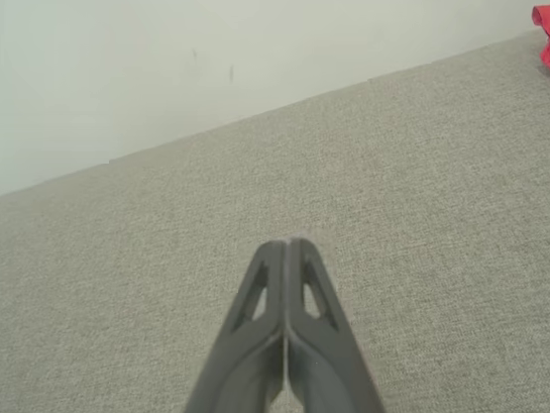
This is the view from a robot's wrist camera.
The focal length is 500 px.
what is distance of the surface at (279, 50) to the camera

0.605 m

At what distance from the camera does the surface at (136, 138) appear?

0.676 m

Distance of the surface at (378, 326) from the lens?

0.214 m

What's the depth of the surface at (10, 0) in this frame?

0.593 m

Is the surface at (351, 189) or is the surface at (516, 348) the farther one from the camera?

the surface at (351, 189)

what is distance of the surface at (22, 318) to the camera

0.303 m

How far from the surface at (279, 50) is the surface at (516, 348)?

0.493 m

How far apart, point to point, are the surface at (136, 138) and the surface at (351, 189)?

0.448 m

